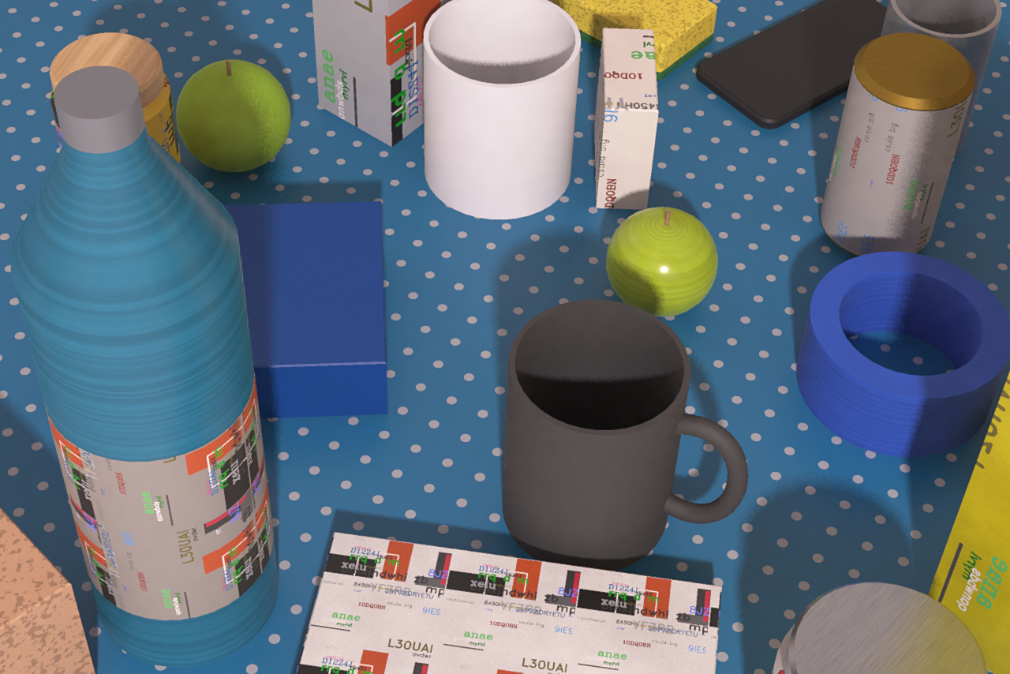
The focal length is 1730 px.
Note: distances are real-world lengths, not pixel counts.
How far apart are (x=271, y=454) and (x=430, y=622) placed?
14.8 centimetres

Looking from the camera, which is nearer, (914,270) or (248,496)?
(248,496)

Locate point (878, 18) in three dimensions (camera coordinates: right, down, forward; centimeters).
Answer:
(25.1, -21.4, 116.3)

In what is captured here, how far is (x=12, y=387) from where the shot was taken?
0.932 meters

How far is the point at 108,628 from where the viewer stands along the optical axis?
0.820 m

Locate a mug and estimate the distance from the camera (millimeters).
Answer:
(602, 472), 800 millimeters

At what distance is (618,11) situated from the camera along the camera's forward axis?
1125mm

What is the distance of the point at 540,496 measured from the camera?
82.7 cm

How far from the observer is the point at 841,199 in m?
0.997

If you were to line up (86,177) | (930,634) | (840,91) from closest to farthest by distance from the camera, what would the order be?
(86,177), (930,634), (840,91)

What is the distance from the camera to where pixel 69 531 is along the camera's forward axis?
868 millimetres

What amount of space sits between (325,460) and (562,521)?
0.471 ft

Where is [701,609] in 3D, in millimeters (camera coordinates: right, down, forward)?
(93, 129, 819)

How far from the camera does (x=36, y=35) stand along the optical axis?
44.79 inches

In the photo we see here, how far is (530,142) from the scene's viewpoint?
3.254 ft

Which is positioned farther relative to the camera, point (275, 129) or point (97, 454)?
point (275, 129)

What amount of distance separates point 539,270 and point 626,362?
157 mm

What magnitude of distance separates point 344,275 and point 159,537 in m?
0.237
